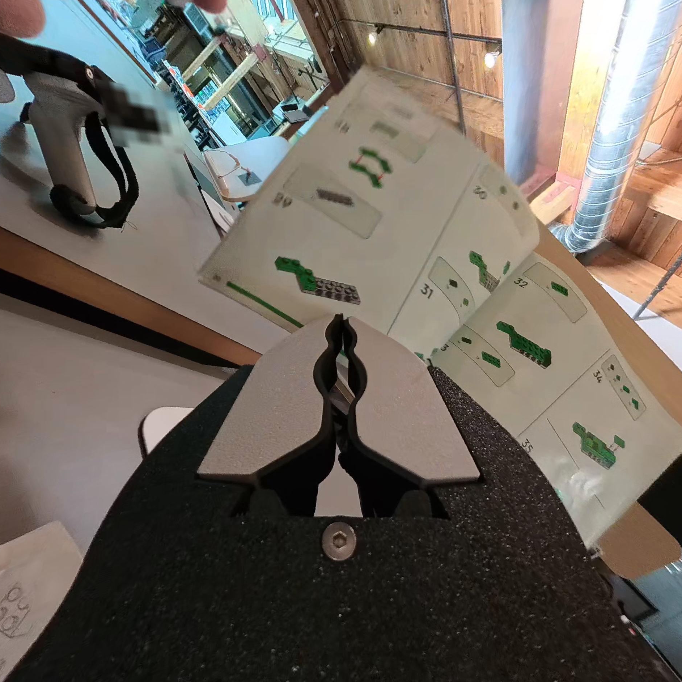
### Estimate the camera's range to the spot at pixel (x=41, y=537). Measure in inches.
5.6

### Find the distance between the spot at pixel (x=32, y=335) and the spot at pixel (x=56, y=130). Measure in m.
0.179

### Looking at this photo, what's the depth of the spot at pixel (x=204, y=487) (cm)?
6.1

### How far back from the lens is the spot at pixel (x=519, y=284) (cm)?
23.8

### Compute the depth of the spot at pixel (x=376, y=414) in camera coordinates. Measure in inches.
3.1

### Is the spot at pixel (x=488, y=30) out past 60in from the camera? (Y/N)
Y

